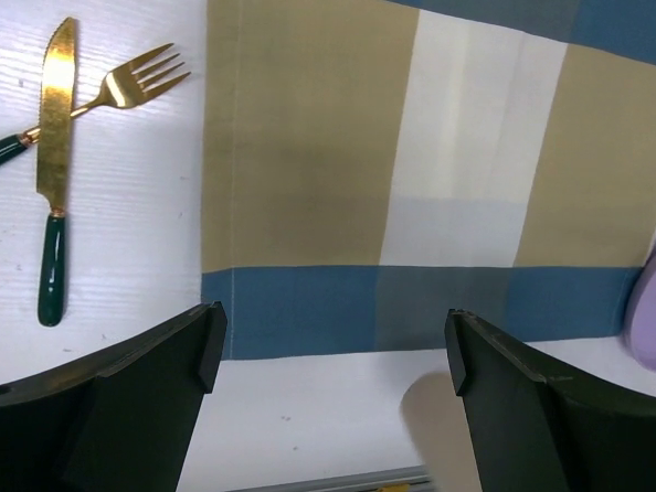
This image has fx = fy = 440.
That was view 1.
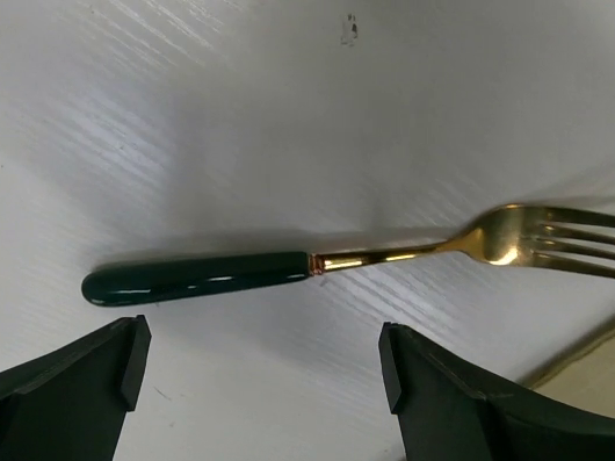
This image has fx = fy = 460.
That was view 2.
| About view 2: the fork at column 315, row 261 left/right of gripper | right |
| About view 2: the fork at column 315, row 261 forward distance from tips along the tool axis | 0.023m |
